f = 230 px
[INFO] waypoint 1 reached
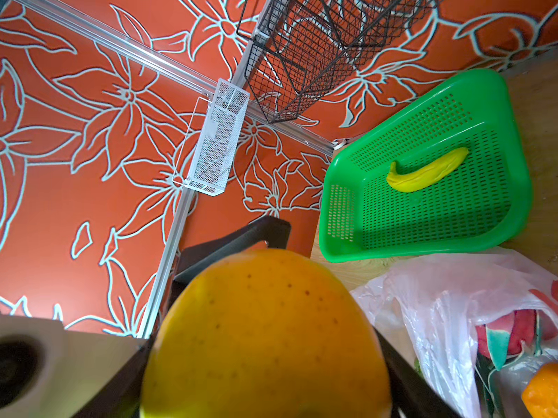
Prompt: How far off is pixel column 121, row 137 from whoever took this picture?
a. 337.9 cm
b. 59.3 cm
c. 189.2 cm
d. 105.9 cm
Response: b. 59.3 cm

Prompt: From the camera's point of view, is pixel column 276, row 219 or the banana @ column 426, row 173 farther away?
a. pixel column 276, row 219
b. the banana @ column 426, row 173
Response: b. the banana @ column 426, row 173

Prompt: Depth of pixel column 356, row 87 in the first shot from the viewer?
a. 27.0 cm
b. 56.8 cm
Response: b. 56.8 cm

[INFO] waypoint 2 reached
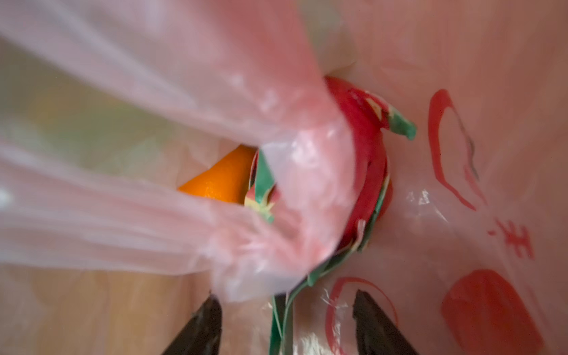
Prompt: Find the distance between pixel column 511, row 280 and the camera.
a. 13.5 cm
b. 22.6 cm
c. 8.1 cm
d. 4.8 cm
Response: a. 13.5 cm

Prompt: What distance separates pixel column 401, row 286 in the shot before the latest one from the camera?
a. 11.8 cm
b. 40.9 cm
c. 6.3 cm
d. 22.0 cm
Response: d. 22.0 cm

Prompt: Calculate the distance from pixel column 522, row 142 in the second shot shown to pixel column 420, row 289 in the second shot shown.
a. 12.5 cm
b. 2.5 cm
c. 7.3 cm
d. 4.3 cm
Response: a. 12.5 cm

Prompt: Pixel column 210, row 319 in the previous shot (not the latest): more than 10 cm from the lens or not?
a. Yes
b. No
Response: b. No

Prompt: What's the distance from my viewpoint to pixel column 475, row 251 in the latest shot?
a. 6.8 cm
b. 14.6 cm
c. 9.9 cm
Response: b. 14.6 cm

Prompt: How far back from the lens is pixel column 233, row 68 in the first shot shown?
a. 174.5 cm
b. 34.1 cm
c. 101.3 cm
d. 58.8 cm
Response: d. 58.8 cm

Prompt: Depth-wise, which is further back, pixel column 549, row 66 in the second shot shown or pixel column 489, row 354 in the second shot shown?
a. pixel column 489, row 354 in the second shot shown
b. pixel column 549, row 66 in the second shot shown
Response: b. pixel column 549, row 66 in the second shot shown

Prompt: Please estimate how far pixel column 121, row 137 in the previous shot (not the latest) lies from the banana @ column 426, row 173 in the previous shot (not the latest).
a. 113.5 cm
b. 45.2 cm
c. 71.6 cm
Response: c. 71.6 cm

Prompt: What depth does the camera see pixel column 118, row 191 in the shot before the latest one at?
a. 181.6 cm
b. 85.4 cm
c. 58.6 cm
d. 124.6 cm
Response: c. 58.6 cm

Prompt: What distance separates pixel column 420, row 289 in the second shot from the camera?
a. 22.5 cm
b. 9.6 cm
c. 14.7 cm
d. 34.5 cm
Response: c. 14.7 cm

